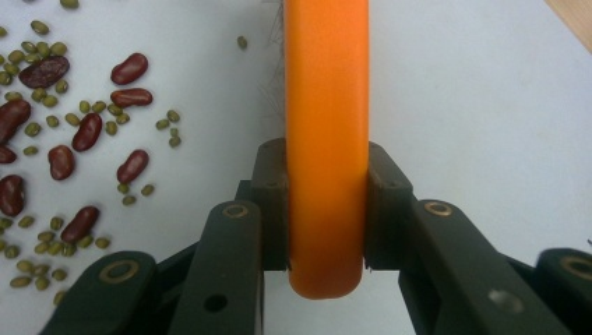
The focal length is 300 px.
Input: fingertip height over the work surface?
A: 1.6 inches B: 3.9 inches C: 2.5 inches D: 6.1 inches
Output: A: 1.6 inches
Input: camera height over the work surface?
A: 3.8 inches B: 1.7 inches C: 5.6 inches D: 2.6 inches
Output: C: 5.6 inches
